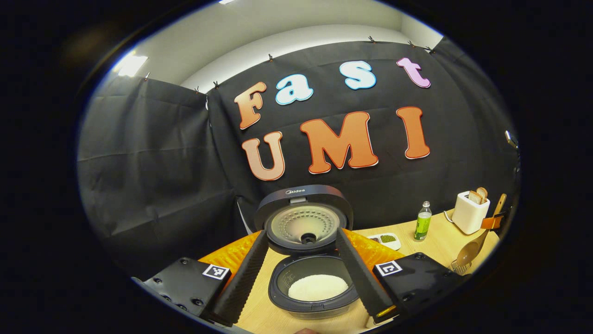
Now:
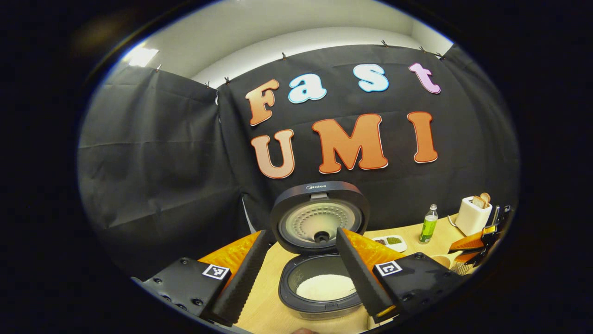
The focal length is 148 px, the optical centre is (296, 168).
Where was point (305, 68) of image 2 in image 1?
[292, 69]
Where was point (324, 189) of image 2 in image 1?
[302, 194]
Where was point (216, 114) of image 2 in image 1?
[206, 119]
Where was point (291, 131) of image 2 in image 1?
[279, 133]
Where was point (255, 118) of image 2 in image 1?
[244, 121]
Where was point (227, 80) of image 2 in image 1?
[216, 84]
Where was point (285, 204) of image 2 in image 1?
[267, 209]
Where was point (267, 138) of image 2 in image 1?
[256, 141]
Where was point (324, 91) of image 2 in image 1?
[311, 91]
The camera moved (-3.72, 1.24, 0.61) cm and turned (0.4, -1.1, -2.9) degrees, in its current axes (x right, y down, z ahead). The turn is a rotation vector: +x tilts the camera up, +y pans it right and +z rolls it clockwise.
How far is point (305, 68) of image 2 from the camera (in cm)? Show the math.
In image 1: (292, 69)
Lens distortion: too large to triangulate
Depth by eye ≈ 75.4 cm
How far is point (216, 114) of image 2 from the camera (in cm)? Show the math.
In image 1: (206, 119)
Lens distortion: too large to triangulate
Depth by eye ≈ 101.2 cm
